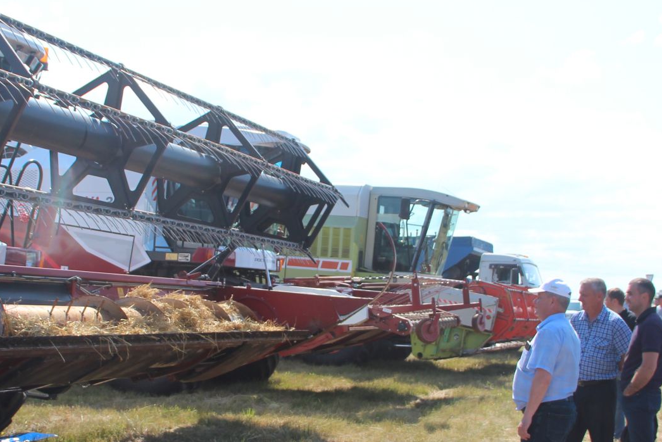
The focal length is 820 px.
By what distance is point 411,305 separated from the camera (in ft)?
26.4

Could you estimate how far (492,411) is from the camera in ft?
28.2

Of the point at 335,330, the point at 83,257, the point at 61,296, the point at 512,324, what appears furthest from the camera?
the point at 512,324

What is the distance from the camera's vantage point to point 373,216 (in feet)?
52.3

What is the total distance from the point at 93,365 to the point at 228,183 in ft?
10.4

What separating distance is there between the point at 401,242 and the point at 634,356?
420 inches

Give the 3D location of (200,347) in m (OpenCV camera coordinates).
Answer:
(-0.88, 0.86, 5.53)

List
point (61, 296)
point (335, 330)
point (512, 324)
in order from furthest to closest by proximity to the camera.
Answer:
1. point (512, 324)
2. point (335, 330)
3. point (61, 296)

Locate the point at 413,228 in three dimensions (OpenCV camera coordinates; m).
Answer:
(1.58, 0.16, 16.07)

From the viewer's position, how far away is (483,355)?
624 inches

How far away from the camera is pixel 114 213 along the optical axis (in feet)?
21.6

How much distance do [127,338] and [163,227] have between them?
2555mm

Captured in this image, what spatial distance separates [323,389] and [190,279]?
2579mm

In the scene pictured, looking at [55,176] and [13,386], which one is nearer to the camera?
[13,386]

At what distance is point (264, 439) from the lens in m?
6.13

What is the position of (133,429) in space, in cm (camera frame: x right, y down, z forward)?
(-152, 160, 619)

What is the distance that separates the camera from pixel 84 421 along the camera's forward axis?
6.50 metres

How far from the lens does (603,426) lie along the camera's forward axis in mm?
5329

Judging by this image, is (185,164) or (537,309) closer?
(537,309)

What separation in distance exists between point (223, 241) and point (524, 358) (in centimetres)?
406

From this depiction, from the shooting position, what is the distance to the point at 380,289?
343 inches

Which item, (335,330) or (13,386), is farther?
(335,330)

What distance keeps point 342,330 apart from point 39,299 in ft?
8.80
